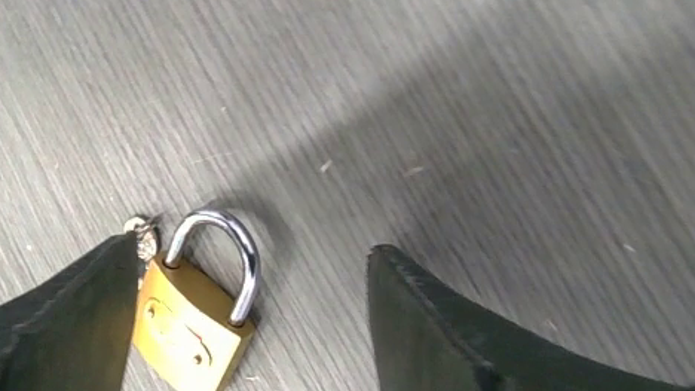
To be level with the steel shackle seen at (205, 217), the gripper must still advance 2cm.
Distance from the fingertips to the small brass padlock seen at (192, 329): 4cm.
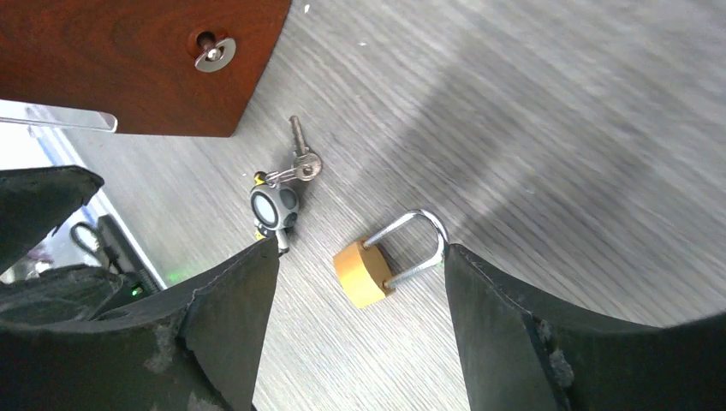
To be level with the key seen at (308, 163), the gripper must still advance 6cm.
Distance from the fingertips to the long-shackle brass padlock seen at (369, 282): 3cm.
